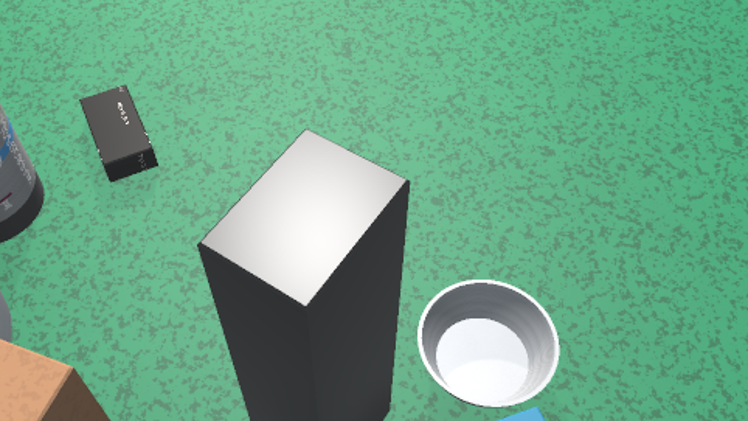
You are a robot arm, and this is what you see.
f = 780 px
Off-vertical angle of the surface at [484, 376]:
90 deg
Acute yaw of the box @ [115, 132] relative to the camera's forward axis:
28 deg
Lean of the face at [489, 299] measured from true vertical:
23 deg
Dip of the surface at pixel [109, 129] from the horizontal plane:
0 deg
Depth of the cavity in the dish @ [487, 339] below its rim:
1.9 centimeters
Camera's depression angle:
54 deg
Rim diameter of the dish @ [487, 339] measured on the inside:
5.7 centimeters
